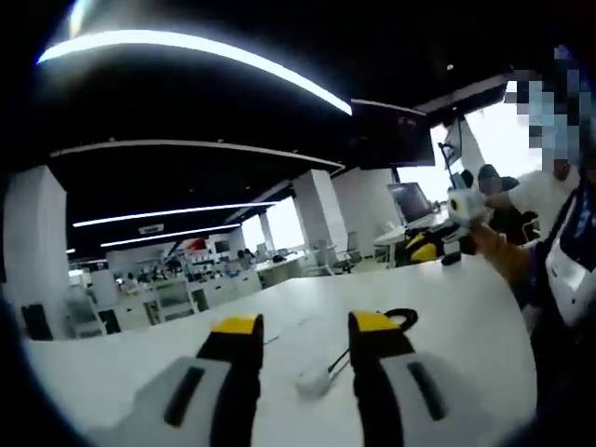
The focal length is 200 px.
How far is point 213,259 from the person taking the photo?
16.696ft

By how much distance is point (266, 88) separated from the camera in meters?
2.161

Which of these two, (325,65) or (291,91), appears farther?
(291,91)

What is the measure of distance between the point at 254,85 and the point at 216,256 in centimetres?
448.4

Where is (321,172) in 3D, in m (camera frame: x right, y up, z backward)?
(0.554, 1.374, -5.236)

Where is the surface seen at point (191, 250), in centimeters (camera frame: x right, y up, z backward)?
(-312.1, -79.2, -491.1)

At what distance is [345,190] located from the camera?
557.4 cm

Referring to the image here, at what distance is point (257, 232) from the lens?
592.7 centimetres

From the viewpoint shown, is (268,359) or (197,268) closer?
(268,359)

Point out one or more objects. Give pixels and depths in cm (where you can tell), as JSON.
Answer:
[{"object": "adapter", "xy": [313, 379]}, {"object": "desk", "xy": [447, 307], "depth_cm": 32.2}]

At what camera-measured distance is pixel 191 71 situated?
1.403m

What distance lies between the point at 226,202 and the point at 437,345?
226.19 inches

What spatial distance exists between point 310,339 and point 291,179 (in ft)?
17.636

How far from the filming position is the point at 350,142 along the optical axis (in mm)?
4379

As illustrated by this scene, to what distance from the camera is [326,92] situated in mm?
2028

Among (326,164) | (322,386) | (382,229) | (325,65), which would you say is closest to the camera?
(322,386)

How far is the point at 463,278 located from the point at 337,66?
9.268 feet

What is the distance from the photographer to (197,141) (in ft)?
7.936
